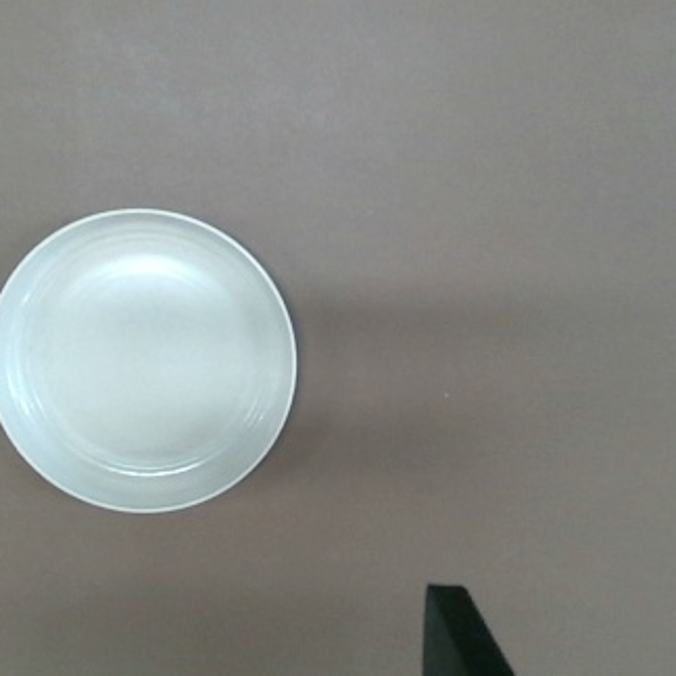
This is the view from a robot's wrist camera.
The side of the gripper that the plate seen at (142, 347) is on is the left.
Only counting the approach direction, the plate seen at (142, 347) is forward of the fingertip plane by 37.2 cm.
